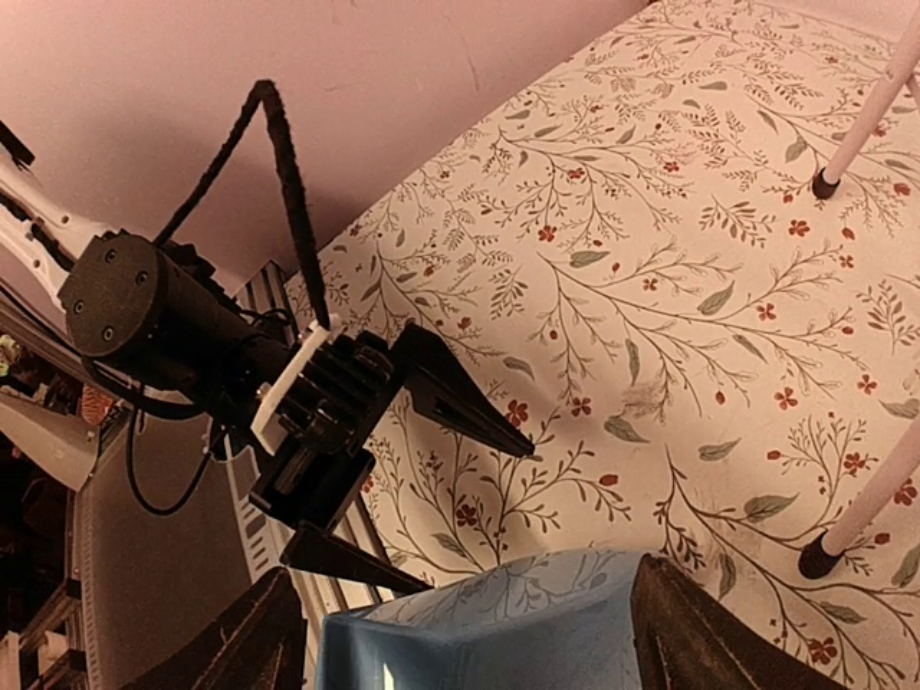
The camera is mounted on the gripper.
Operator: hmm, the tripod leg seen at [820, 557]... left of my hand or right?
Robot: right
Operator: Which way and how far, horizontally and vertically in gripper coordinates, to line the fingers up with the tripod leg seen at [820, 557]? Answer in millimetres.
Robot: right 173 millimetres, down 84 millimetres
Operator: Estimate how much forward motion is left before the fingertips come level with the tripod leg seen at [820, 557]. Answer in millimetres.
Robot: 54 millimetres
